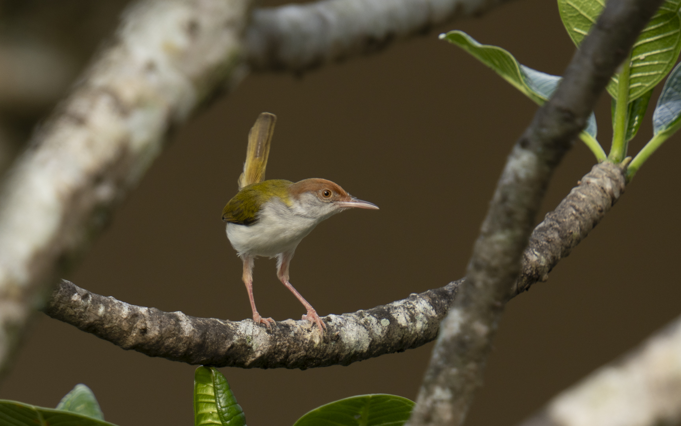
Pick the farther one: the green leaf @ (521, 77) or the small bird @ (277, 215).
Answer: small bird
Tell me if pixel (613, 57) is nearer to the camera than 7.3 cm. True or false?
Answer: false
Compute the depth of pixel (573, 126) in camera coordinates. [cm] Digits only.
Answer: 17.0
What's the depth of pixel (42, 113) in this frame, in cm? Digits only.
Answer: 15.7
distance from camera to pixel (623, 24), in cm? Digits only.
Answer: 17.0
